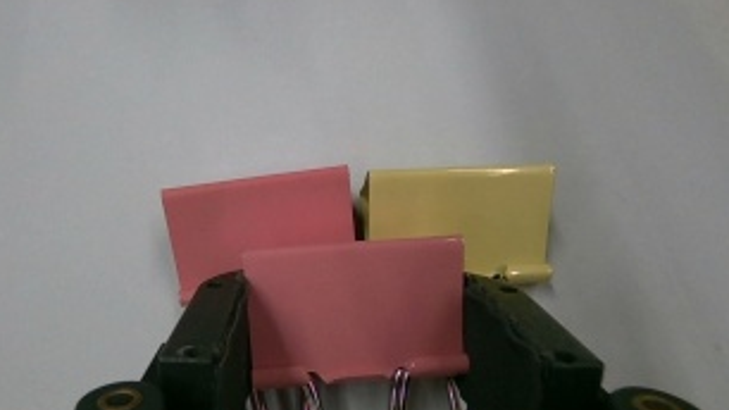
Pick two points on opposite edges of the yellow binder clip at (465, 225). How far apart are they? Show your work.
Physical size ~ 4.2 cm
Edges: (363, 225), (549, 225)
Size in pixels = 549 - 363 = 186 px
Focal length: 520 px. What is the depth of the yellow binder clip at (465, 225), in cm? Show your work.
Distance = focal length * physical size / size in pixels = 520 * 4.2 / 186 = 11.7 cm
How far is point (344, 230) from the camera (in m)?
0.11
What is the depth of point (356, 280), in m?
0.08
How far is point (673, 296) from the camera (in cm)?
12.5
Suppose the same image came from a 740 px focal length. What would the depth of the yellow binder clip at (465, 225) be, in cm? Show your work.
Distance = focal length * physical size / size in pixels = 740 * 4.2 / 186 = 16.7 cm
